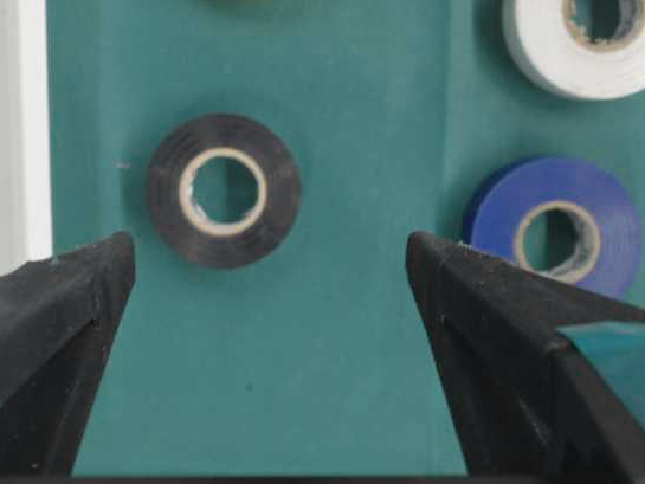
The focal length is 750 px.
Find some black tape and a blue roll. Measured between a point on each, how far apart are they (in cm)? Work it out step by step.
Black tape: at (281, 193), depth ~ 32.2 cm
Blue roll: at (605, 195), depth ~ 32.4 cm
Difference in the image plane ~ 14.0 cm
Depth difference = 32.4 - 32.2 = 0.2 cm
Total distance = sqrt(difference in the image plane**2 + depth difference**2) = sqrt(14.0**2 + 0.2**2) = 14.0 cm
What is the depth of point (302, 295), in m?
0.345
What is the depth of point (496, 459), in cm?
12.3
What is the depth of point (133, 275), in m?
0.165
